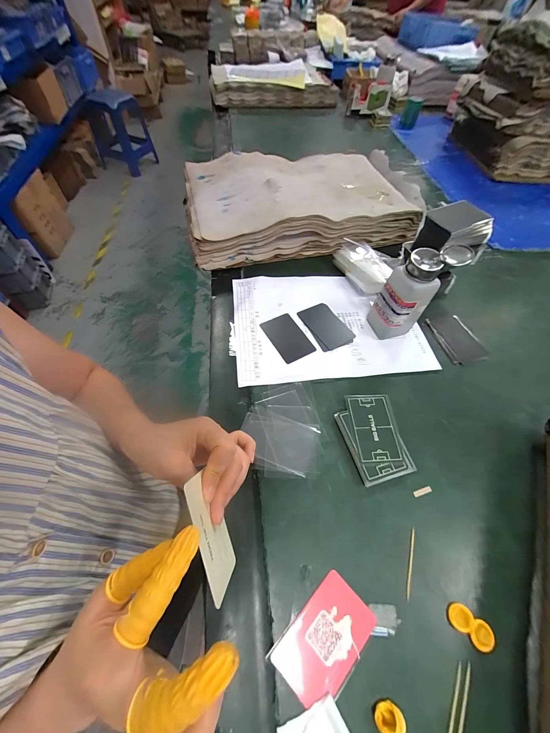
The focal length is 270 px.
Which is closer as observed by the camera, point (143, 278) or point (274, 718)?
point (274, 718)

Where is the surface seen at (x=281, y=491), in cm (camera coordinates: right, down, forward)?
(0.7, 13.8, 29.5)

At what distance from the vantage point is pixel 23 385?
0.726 feet

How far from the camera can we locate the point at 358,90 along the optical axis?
0.911m

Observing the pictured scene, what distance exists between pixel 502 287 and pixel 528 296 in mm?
47

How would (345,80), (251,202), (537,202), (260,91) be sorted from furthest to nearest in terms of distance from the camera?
1. (345,80)
2. (260,91)
3. (537,202)
4. (251,202)

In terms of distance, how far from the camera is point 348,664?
0.228 metres

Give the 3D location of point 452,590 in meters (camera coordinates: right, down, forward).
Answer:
(0.172, 0.216, 0.258)

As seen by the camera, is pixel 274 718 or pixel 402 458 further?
pixel 402 458

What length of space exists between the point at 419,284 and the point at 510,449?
0.786ft

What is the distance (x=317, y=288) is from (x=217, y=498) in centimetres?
36.4

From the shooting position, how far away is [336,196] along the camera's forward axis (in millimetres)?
499

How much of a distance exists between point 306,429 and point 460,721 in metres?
0.260

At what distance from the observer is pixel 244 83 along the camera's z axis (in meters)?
0.910

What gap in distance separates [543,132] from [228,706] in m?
1.263

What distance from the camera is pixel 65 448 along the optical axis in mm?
228

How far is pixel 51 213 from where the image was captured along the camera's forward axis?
1.486m

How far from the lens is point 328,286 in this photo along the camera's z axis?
472 millimetres

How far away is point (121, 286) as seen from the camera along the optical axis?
149.2cm

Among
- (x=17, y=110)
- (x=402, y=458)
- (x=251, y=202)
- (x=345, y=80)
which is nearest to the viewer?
(x=402, y=458)

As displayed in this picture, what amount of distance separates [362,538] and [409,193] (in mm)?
603

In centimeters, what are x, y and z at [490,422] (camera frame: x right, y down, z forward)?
(28.7, 7.5, 35.7)

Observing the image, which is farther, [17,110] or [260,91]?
[17,110]
